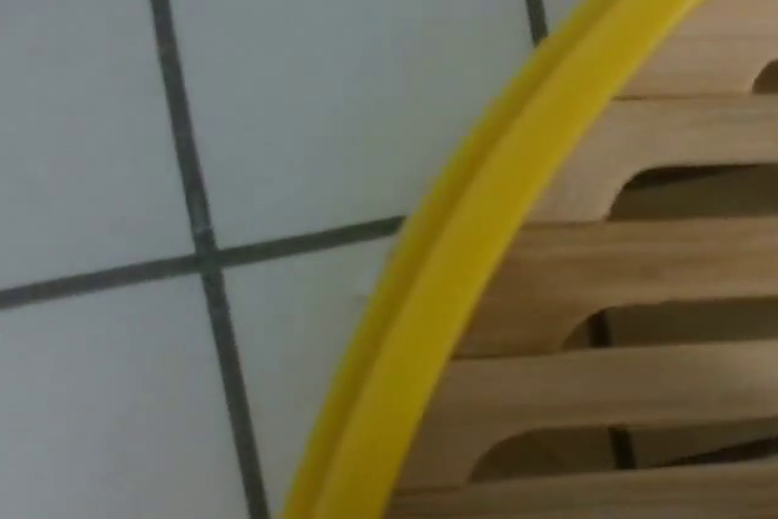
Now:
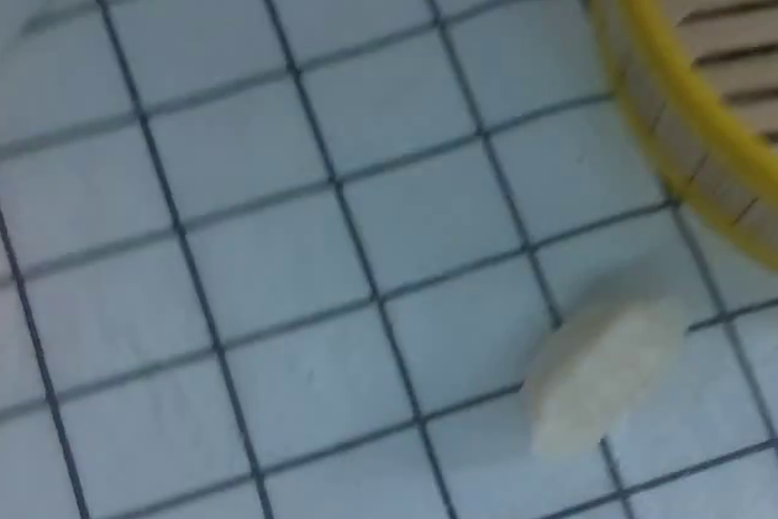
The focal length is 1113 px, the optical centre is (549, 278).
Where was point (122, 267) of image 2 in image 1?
out of view
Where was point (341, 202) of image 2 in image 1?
out of view
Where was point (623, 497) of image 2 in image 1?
out of view
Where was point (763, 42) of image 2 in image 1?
out of view
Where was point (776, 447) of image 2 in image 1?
out of view
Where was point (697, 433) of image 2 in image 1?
out of view
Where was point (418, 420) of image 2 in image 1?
out of view
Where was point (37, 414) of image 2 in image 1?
out of view
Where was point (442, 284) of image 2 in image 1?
out of view
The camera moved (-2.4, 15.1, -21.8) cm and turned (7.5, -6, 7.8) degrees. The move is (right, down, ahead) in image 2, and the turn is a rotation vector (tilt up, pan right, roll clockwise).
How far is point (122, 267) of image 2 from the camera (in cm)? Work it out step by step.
Same point in image 1: out of view, so can't triangulate
Estimated depth ~ 34.2 cm
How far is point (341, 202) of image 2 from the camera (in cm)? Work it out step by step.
Same point in image 1: out of view, so can't triangulate
Estimated depth ~ 35.0 cm
